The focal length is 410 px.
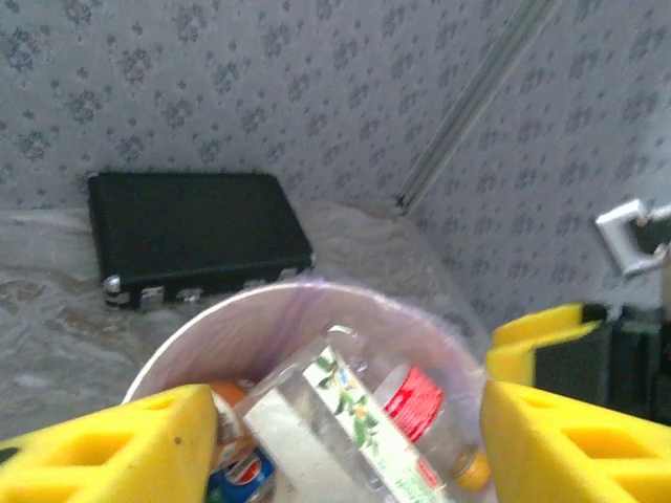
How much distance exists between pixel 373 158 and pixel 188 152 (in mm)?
374

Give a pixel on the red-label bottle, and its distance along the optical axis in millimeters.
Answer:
(414, 398), 286 millimeters

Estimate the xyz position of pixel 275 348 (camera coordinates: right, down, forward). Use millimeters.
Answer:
(-53, 78, 332)

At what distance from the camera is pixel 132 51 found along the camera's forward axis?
49.7 cm

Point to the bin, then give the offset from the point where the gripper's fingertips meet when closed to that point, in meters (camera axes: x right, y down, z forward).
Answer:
(210,325), offset (-0.084, 0.012, 0.168)

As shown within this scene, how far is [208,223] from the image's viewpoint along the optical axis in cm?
60.8

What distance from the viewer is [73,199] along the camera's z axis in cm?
60.8

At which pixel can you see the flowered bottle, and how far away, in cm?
(362,424), 23.8 cm

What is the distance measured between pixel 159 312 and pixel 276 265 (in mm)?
172

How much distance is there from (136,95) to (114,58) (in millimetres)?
54

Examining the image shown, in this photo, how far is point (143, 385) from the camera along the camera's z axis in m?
0.22

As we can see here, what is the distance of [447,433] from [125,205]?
505 mm

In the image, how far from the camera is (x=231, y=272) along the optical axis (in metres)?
0.57

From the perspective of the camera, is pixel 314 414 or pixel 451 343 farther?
pixel 451 343

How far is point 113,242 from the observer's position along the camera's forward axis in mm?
525

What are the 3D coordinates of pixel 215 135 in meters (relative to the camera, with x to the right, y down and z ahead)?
(-0.196, -0.182, 0.641)

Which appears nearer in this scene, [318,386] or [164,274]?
[318,386]

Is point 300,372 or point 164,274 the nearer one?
point 300,372

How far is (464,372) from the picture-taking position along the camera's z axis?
1.002ft

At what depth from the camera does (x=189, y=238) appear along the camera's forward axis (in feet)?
1.89
